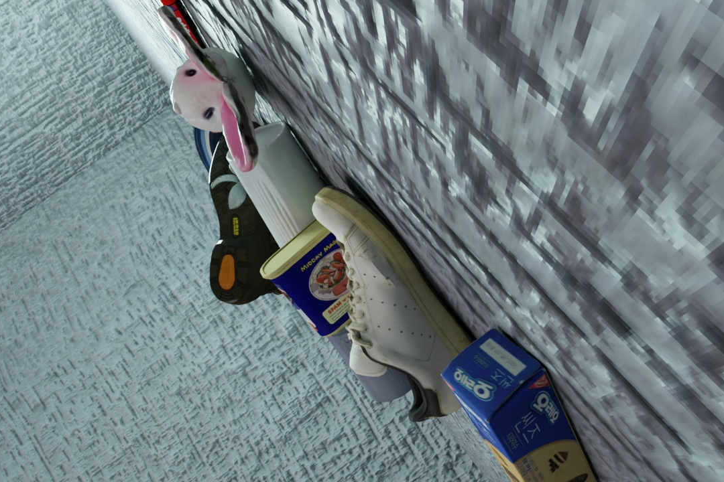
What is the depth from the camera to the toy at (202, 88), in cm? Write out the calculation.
Edges: (161, 6), (251, 170)
Real span parallel to the image plane ≈ 18.7 cm
Span in pixels = sqrt((251 - 161)^2 + (170 - 6)^2) = 187 px
Focal length ≈ 620 px
Distance = focal length * real span / span in pixels = 620 * 18.7 / 187 = 62.0 cm
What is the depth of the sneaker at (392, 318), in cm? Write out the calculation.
Edges: (313, 205), (460, 408)
Real span parallel to the image plane ≈ 23.0 cm
Span in pixels = sqrt((460 - 313)^2 + (408 - 205)^2) = 251 px
Distance = focal length * real span / span in pixels = 620 * 23.0 / 251 = 56.8 cm
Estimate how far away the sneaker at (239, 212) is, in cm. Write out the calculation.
Edges: (223, 138), (223, 302)
Real span parallel to the image plane ≈ 21.8 cm
Span in pixels = 302 - 138 = 164 px
Distance = focal length * real span / span in pixels = 620 * 21.8 / 164 = 82.4 cm
